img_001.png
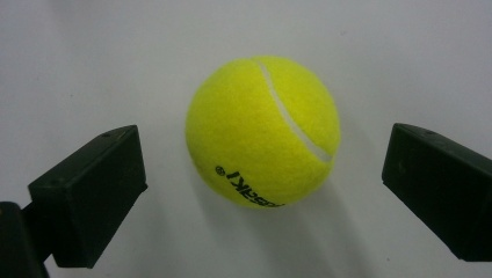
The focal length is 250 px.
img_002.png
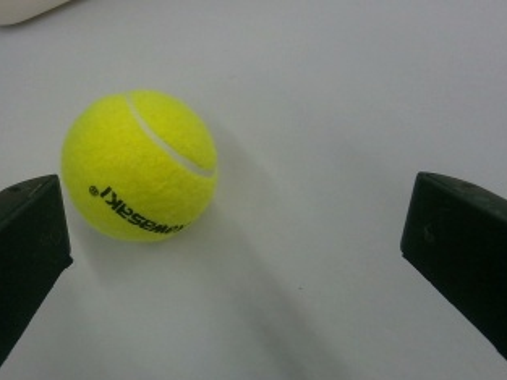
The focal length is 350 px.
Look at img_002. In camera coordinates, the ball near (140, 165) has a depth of 0.13 m.
